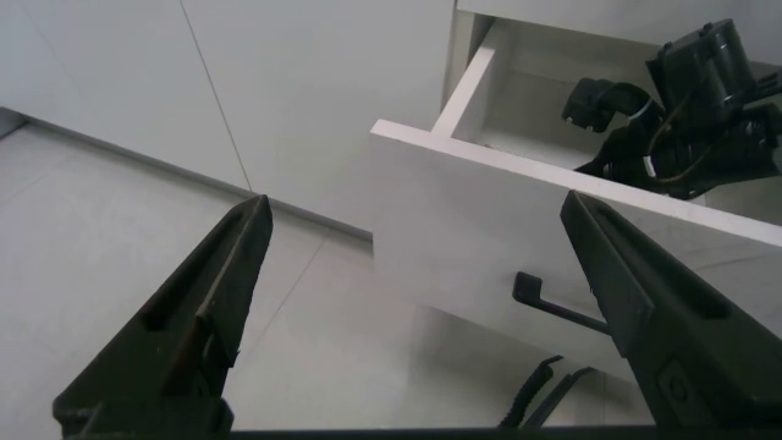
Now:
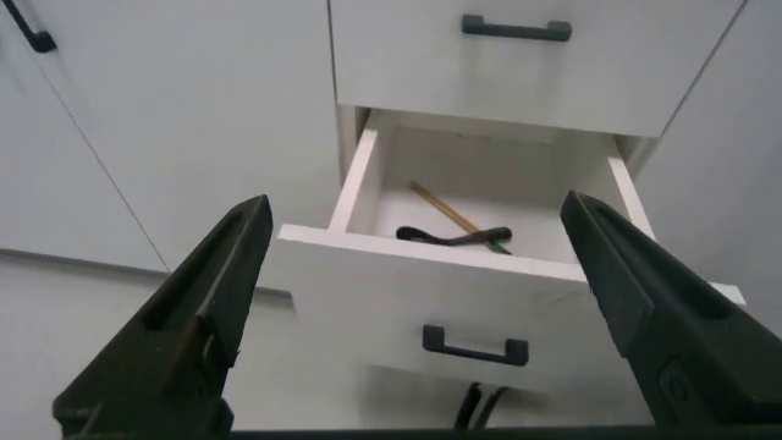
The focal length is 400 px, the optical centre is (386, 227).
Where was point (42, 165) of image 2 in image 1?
[151, 60]
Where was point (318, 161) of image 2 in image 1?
[419, 83]
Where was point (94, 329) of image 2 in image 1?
[177, 233]
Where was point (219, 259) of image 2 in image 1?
on the gripper
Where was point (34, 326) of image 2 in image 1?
[129, 220]
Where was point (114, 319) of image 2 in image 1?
[195, 227]
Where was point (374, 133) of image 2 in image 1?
[490, 52]
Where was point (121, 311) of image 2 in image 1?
[202, 221]
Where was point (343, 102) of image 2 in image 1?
[463, 8]
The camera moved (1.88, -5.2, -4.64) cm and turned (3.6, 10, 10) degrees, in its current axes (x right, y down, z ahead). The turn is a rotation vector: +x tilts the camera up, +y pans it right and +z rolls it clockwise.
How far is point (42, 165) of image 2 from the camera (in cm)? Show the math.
In image 1: (151, 60)
Lens distortion: small
With the camera's turn undone = (151, 60) rotated by (-3.6, -10, -10) degrees = (25, 122)
Shift in y = 122 - 165 = -43 px
Pixels from centre = 122 - 227 = -105 px
Depth = (focal length * move down - pixels from centre * move ahead) / shift = (400 * (-5.2) - (-105) * (-4.64)) / (-43) = (-2080 - 487.2) / (-43) = -2567.2 / (-43) = 59.7 cm
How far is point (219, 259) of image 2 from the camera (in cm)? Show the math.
In image 1: it moves with the camera, so can't triangulate
Estimated depth ~ 9.7 cm
